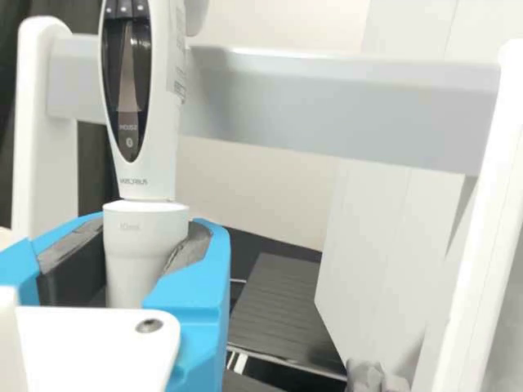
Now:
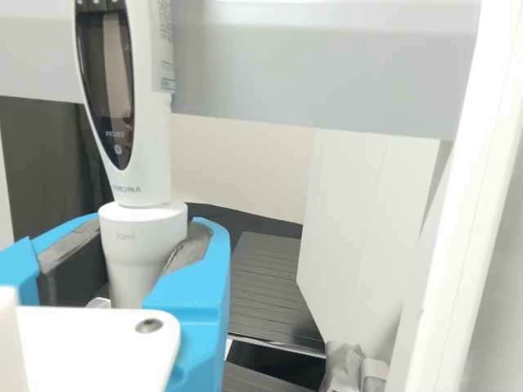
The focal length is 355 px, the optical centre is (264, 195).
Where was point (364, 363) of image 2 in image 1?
[385, 379]
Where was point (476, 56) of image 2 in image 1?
[498, 107]
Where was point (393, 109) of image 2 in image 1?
[427, 146]
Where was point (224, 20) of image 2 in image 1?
[288, 70]
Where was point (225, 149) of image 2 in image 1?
[244, 172]
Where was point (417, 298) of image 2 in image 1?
[444, 309]
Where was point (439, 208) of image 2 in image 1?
[465, 231]
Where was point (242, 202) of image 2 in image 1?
[257, 225]
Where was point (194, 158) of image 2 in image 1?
[214, 179]
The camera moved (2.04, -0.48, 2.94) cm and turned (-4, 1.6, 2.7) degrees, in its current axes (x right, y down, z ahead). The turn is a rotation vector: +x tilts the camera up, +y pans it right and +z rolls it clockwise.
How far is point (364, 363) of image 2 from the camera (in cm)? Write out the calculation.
Match in image 1: (385, 379)
Lens distortion: small
Corrected for the turn = (385, 379) rotated by (4, -1.6, -2.7) degrees = (378, 342)
Disparity in y = 342 - 363 = -21 px
Pixels from centre = 342 - 195 = 147 px
Depth = (focal length * move down - pixels from centre * move ahead) / disparity = (355 * (-0.48) - 147 * 2.94) / (-21) = (-170.4 - 432.18) / (-21) = -602.58 / (-21) = 28.7 cm
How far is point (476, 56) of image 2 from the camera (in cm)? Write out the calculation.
Match in image 1: (498, 107)
Lens distortion: small
Corrected for the turn = (498, 107) rotated by (4, -1.6, -2.7) degrees = (484, 71)
Disparity in y = 71 - 56 = 15 px
Pixels from centre = 71 - 195 = -124 px
Depth = (focal length * move down - pixels from centre * move ahead) / disparity = (355 * (-0.48) - (-124) * 2.94) / 15 = (-170.4 - (-364.56)) / 15 = 194.16 / 15 = 12.9 cm
